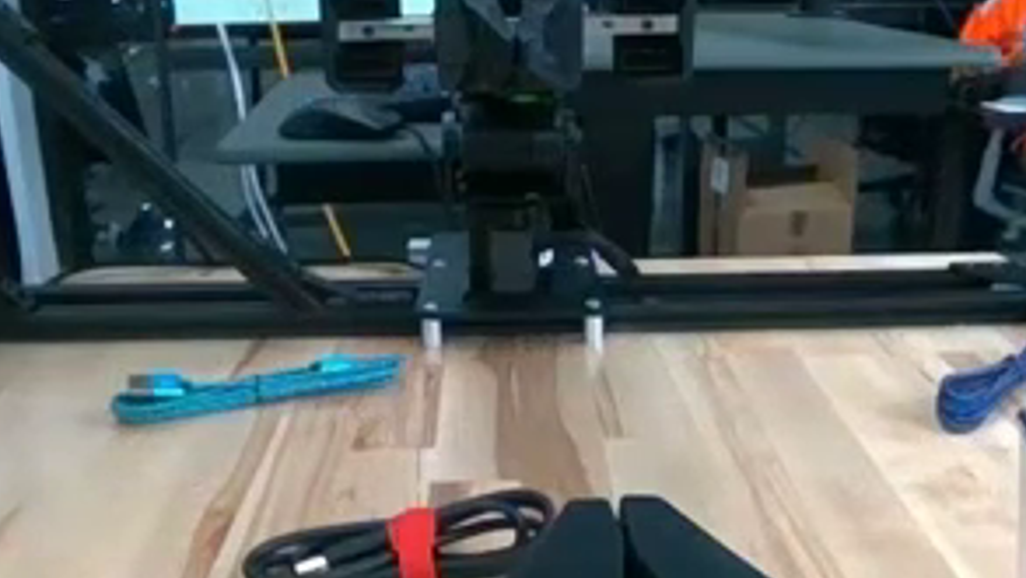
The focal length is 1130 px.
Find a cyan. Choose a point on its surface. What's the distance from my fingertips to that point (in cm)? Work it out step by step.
Where the fingertips would meet: pixel (631, 536), depth ≈ 10.9 cm
Cyan: pixel (257, 383), depth ≈ 66.7 cm
Forward = object depth - fingertip depth = 66.7 - 10.9 = 55.8 cm
Right of the fingertips ≈ -16.6 cm
Down from the fingertips ≈ 0.5 cm
Straight-line distance = √(forward² + right² + down²) = √(55.8² + (-16.6)² + 0.5²) = 58.2 cm
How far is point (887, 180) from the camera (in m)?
3.287
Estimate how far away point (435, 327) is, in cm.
76.5
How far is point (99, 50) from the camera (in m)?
3.550
